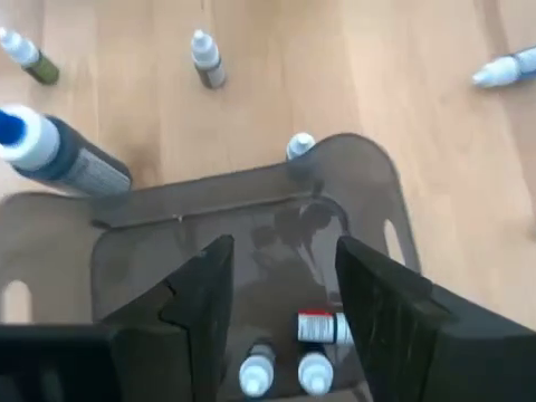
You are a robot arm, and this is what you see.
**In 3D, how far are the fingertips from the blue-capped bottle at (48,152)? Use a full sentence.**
From the fingertips, the distance to the blue-capped bottle at (48,152) comes to 5.2 inches.

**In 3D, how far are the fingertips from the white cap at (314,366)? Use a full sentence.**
From the fingertips, the distance to the white cap at (314,366) comes to 3.9 inches.

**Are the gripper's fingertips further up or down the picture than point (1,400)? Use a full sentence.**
The gripper's fingertips are further up in the picture.

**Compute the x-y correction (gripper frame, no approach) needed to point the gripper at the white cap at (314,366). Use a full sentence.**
In the gripper's frame, pointing the fingers straight at the white cap at (314,366) calls for a shift of 0.8 inches right and 3.4 inches down.

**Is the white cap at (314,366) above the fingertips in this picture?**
No.

